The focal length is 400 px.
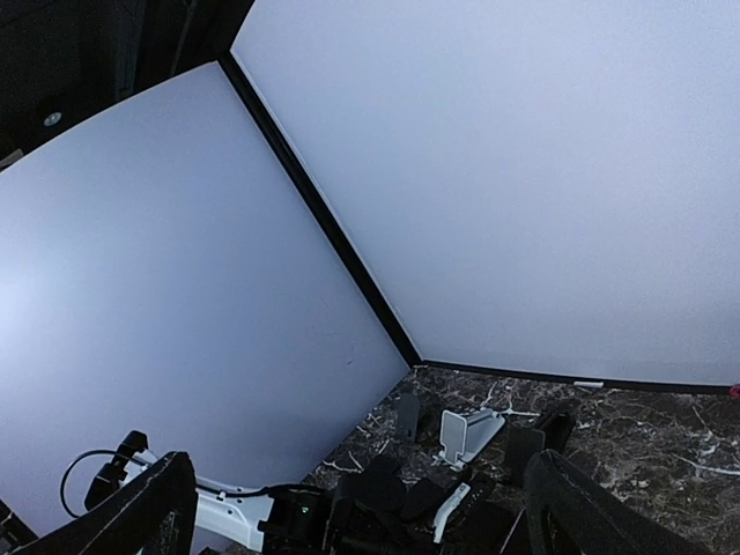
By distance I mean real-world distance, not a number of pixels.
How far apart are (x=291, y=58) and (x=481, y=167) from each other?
452mm

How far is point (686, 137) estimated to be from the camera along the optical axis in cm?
32.6

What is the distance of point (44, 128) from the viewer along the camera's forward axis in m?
2.020

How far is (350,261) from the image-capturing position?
983 mm

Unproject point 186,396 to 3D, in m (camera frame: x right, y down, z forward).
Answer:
(-0.364, 0.248, 0.760)

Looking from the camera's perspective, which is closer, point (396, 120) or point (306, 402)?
point (396, 120)

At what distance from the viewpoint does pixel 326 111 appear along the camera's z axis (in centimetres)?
75.0

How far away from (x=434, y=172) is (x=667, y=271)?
408 millimetres

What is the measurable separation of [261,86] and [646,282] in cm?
87.7

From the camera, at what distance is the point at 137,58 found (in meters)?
2.233

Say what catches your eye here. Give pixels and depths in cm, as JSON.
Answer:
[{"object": "small white holder", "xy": [463, 437], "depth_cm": 61.7}]

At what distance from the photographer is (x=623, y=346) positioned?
549 mm

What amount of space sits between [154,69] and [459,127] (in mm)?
2832

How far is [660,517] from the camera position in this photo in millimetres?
331

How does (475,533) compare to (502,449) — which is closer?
(475,533)

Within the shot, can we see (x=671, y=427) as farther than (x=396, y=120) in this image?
No

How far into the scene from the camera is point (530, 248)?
597 millimetres

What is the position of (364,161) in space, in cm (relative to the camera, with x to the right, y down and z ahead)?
(1.2, -23.2, 76.2)
